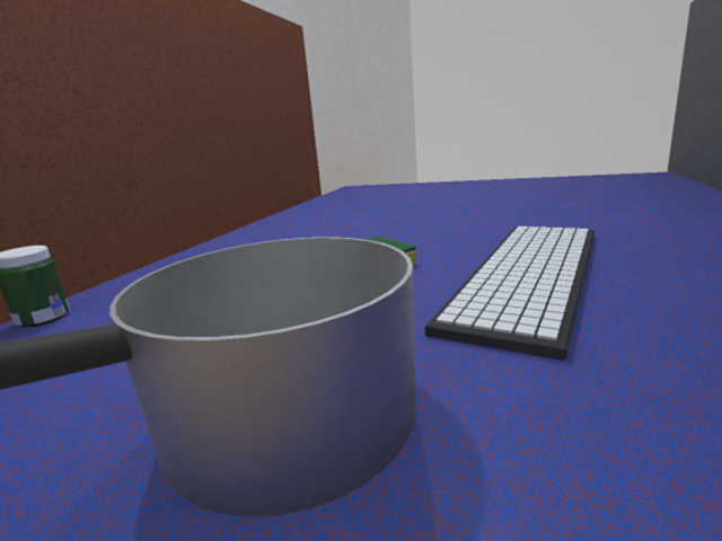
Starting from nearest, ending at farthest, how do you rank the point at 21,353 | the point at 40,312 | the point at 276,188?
1. the point at 21,353
2. the point at 40,312
3. the point at 276,188

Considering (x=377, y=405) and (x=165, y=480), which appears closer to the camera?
(x=377, y=405)

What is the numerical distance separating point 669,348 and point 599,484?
0.193 metres

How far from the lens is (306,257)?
1.294ft

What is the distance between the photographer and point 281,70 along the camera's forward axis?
4.723 feet

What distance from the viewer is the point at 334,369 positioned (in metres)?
0.224

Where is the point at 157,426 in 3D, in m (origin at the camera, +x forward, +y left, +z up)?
(0.245, 0.118, -0.090)

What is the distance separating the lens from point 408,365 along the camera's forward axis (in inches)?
11.04

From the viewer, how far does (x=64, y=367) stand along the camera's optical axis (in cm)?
21.0

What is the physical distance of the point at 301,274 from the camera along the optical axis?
0.400 meters

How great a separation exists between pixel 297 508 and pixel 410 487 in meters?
0.067

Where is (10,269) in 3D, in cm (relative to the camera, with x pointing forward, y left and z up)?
(52.1, 43.1, 0.1)

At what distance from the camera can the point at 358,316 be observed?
224 mm

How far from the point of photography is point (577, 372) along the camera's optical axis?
350 mm

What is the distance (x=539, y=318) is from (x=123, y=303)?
0.359 meters

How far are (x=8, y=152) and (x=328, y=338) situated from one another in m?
0.740

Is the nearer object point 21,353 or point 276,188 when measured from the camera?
point 21,353
